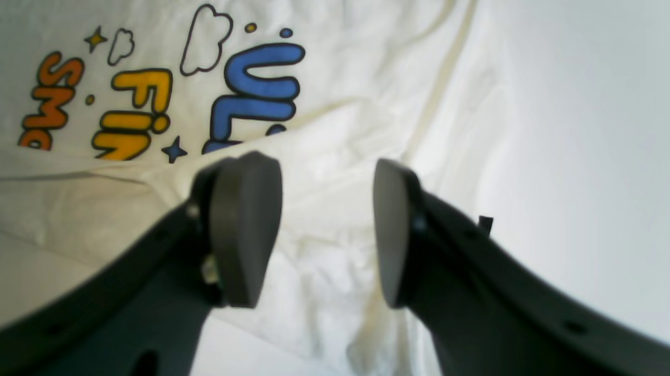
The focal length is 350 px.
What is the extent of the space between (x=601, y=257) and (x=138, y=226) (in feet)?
1.031

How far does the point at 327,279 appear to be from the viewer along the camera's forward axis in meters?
0.228

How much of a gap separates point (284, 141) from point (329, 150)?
0.034 metres

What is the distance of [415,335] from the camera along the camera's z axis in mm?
201

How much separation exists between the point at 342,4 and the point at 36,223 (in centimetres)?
33.3

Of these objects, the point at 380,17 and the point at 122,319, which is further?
the point at 380,17

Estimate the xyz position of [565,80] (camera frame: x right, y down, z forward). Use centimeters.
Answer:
(14.1, -6.6, 22.7)

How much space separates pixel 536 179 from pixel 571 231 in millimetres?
35

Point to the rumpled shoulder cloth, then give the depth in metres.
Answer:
(329, 279), 0.228 metres

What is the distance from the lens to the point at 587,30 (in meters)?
0.231

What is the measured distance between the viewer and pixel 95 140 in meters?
0.316

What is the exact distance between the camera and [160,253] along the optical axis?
7.2cm

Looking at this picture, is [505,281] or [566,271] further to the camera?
[566,271]

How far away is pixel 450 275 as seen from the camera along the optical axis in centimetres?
7.6

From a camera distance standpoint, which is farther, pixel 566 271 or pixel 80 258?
pixel 80 258

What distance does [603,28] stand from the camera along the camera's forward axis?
229 millimetres

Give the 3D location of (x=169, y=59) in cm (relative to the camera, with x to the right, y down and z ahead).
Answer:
(-14.9, -11.6, 31.6)

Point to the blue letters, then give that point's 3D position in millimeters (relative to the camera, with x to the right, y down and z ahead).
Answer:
(258,92), at (-61, -75, 280)

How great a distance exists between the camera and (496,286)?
63 mm
